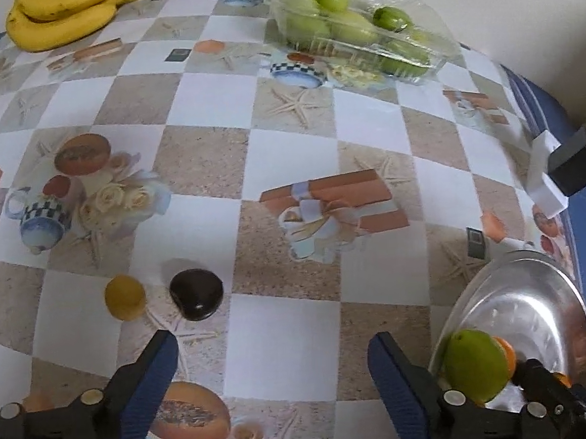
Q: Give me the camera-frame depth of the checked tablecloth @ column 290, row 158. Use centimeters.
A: 21.5
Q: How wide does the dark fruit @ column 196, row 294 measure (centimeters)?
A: 2.8
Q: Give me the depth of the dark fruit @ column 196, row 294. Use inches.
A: 6.3
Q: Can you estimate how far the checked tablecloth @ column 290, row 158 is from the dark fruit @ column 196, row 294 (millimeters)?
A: 118
